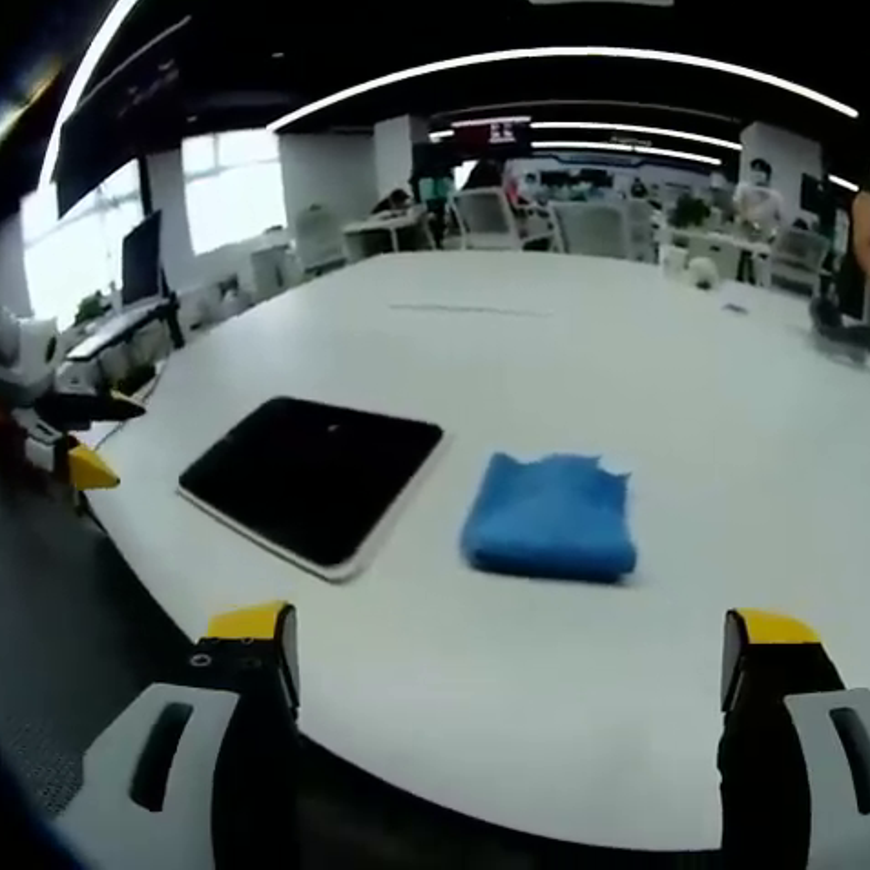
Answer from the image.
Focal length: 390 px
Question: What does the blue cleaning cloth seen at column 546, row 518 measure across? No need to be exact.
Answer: 0.10m

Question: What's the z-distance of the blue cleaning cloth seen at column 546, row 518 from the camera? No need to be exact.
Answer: 0.22m

